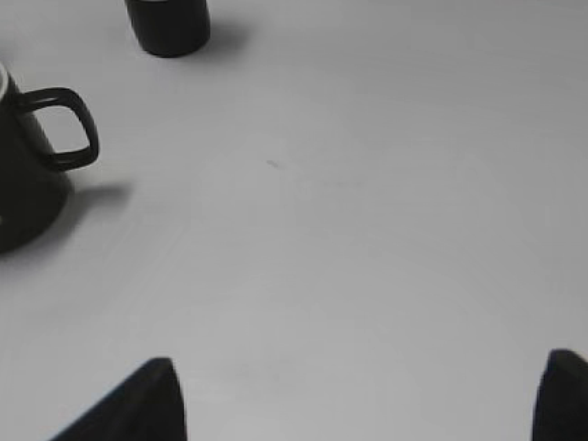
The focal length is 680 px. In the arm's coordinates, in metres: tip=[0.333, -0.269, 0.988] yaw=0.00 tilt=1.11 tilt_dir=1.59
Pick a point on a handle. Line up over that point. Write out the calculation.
Handle: at (43, 98)
Where the gripper would land: below the picture
Error right in the picture ≈ -0.177 m
Error up in the picture ≈ 0.258 m
Picture right, in the arm's axes = (cos(yaw), sin(yaw)) = (cos(0.00), sin(0.00)) = (1.000, 0.000)
Picture up, in the arm's axes = (-sin(yaw), cos(yaw)) = (0.000, 1.000)
Move = error right × picture right + error up × picture up = -0.177 × (1.000, 0.000) + 0.258 × (0.000, 1.000) = (-0.177, 0.258) m
Target = tip + move = (0.333, -0.269) + (-0.177, 0.258) = (0.156, -0.011) m
Distance to move = √((-0.177)² + 0.258²) = 0.313 m
Lined up to begin with (within 0.02 m)? 0.313 ≥ 0.02, so no
